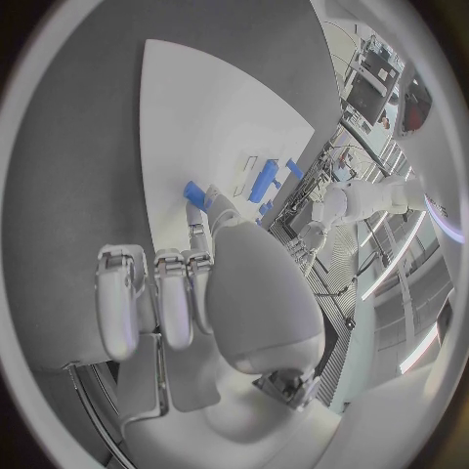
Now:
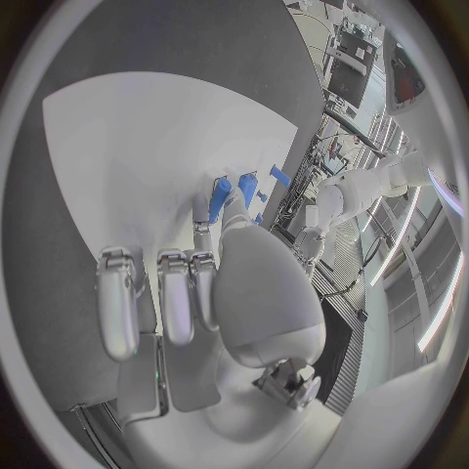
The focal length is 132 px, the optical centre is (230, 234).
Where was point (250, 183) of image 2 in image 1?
[272, 168]
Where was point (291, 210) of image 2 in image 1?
[296, 208]
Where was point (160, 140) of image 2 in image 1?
[224, 111]
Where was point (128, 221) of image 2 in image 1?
[183, 166]
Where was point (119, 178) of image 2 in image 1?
[189, 128]
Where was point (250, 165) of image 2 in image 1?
[274, 153]
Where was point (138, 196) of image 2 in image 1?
[197, 149]
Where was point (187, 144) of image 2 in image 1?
[238, 121]
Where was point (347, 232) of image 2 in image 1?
[346, 242]
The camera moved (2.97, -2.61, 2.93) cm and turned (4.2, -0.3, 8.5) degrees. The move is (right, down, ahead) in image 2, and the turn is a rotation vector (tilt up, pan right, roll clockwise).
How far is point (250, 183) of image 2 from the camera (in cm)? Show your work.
In image 1: (272, 168)
Lens distortion: too large to triangulate
Depth ≈ 14.9 cm
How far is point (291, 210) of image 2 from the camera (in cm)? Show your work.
In image 1: (296, 208)
Lens distortion: too large to triangulate
Depth ≈ 88.6 cm
